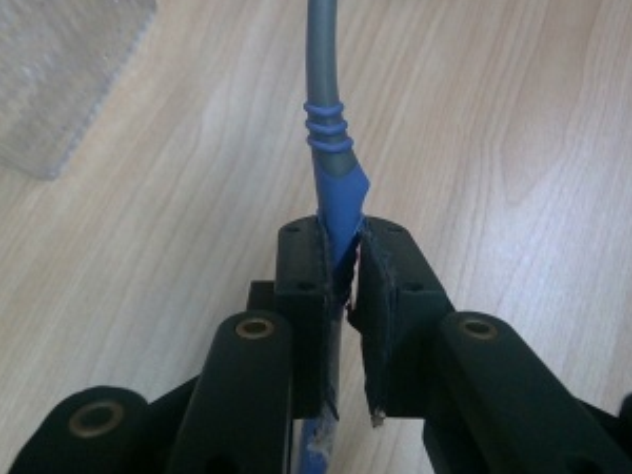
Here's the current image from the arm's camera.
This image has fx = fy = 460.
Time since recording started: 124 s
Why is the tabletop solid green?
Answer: It isn't; it's light wood-grain.
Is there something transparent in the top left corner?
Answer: Yes, there is.
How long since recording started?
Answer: 124 s
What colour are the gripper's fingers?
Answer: Black
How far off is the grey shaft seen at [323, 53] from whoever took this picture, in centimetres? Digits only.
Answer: 8.8
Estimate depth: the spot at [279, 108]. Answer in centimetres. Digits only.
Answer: 19.5
